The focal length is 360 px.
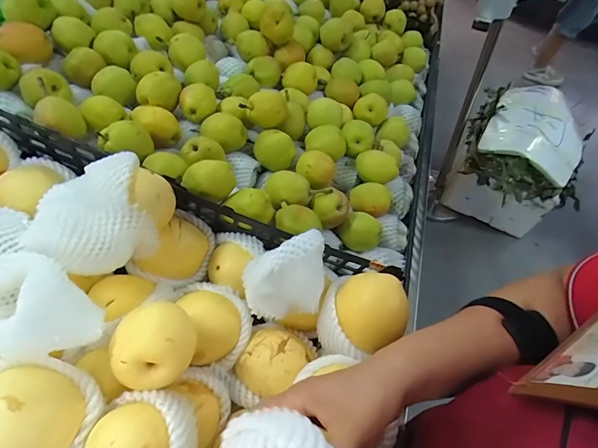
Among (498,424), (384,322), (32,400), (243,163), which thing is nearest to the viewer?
(498,424)

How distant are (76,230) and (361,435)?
0.311 metres

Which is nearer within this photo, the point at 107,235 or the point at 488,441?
the point at 488,441

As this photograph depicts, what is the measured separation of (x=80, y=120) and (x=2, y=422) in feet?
1.231

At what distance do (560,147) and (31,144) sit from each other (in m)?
1.643

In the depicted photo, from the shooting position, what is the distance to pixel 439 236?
1.761 metres

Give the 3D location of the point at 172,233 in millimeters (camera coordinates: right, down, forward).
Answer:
(-153, 11, 437)

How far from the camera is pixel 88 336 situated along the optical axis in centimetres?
30.7

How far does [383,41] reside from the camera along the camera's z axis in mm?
810

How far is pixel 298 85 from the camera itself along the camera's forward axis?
71.4 cm

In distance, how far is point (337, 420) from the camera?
24.4 cm

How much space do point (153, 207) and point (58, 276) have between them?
0.366ft

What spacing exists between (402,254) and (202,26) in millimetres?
580

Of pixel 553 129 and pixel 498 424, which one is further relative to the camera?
pixel 553 129

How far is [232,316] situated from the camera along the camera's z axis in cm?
41.5

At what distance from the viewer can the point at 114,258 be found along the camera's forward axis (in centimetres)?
37.3

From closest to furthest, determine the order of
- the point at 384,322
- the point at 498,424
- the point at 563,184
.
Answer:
the point at 498,424, the point at 384,322, the point at 563,184

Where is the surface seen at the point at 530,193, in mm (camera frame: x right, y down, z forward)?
(902, -118, 1429)

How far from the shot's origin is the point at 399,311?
401mm

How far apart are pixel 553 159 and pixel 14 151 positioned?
1613 mm

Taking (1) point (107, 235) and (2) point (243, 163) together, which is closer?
(1) point (107, 235)

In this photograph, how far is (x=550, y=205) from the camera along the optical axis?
144.1cm

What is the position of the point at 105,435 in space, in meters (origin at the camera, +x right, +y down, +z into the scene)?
(-0.153, 0.167, 0.282)
